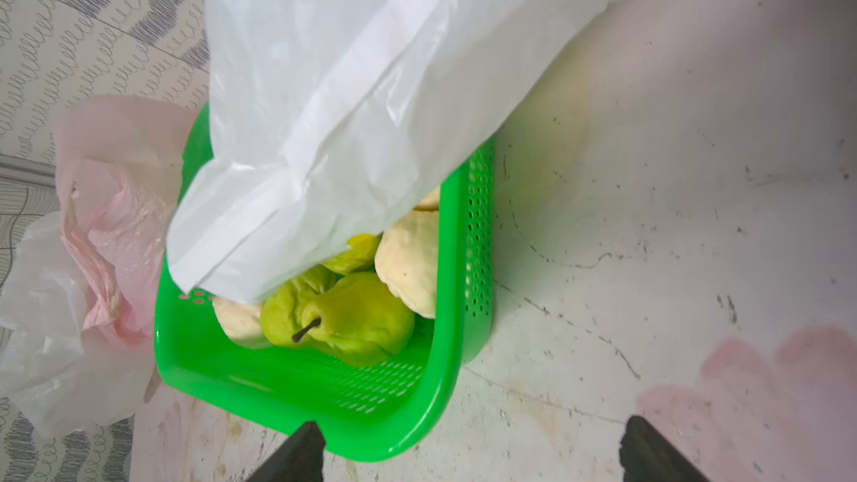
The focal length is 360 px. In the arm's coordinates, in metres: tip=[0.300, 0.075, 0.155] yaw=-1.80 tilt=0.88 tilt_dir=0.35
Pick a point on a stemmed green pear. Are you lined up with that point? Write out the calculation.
Stemmed green pear: pixel (360, 321)
Where the gripper would land, going straight down: (603, 380)
Gap right in the image: about -0.141 m
Gap up in the image: about 0.031 m
Image right, in the arm's axes = (cos(yaw), sin(yaw)) = (cos(-1.80), sin(-1.80)) = (-0.227, -0.974)
Image up, in the arm's axes = (-sin(yaw), cos(yaw)) = (0.974, -0.227)
Move = gap right * image right + gap up * image up = -0.141 * (-0.227, -0.974) + 0.031 * (0.974, -0.227) = (0.062, 0.130) m
New position = tip + move = (0.300, 0.075) + (0.062, 0.130) = (0.362, 0.205) m
Length of the move = sqrt(0.062^2 + 0.130^2) = 0.144 m
Lined up (within 0.02 m)? 0.144 >= 0.02, so no
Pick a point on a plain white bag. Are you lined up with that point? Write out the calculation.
Plain white bag: pixel (376, 61)
Where the gripper would land, going straight down: (603, 380)
Gap right in the image: about -0.018 m
Gap up in the image: about 0.100 m
Image right, in the arm's axes = (cos(yaw), sin(yaw)) = (cos(-1.80), sin(-1.80)) = (-0.227, -0.974)
Image up, in the arm's axes = (-sin(yaw), cos(yaw)) = (0.974, -0.227)
Move = gap right * image right + gap up * image up = -0.018 * (-0.227, -0.974) + 0.100 * (0.974, -0.227) = (0.101, -0.005) m
New position = tip + move = (0.300, 0.075) + (0.101, -0.005) = (0.401, 0.070) m
Length of the move = sqrt(0.101^2 + (-0.005)^2) = 0.101 m
Lined up (within 0.02 m)? 0.101 >= 0.02, so no
